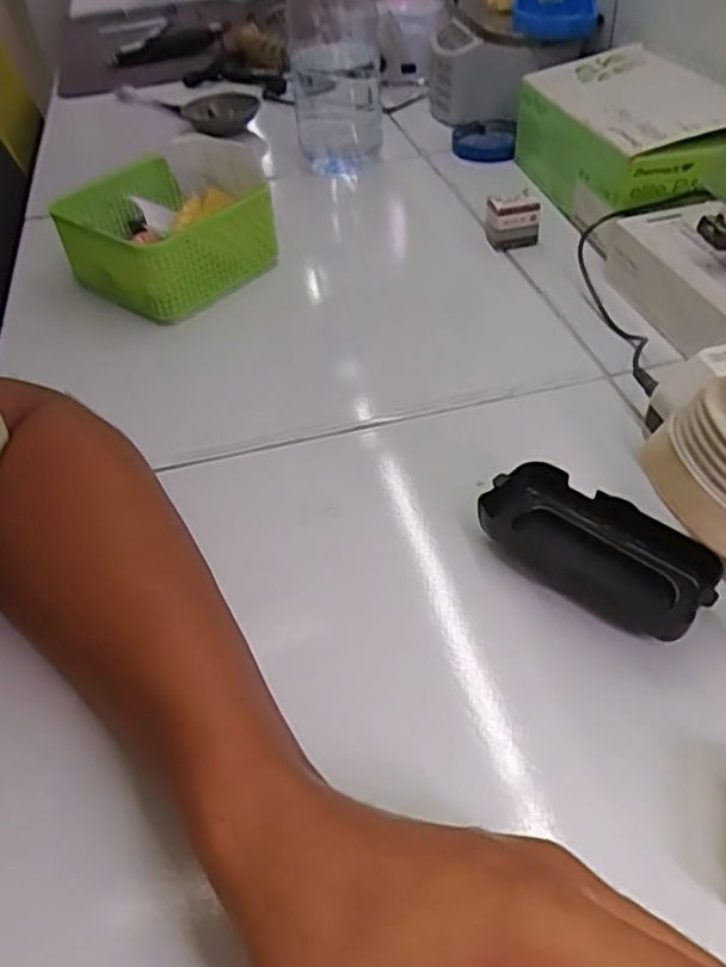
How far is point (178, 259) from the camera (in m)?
0.549
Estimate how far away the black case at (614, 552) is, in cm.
35.1
